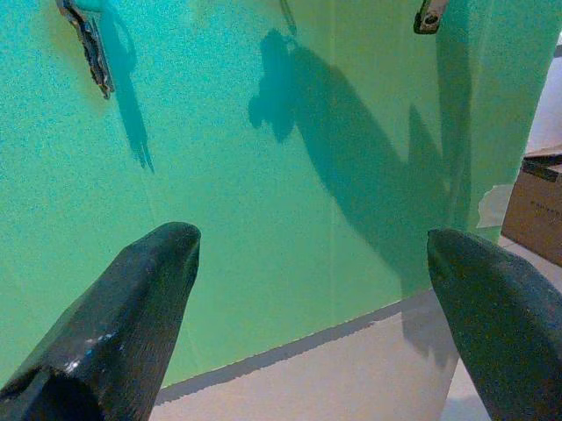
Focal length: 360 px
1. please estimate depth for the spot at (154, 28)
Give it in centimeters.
17.8
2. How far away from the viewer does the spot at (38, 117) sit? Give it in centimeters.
17.6
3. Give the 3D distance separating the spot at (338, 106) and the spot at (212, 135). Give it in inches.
3.3
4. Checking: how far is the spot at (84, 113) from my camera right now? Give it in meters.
0.182
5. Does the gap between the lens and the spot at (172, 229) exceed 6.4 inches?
No.
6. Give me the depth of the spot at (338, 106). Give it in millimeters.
235
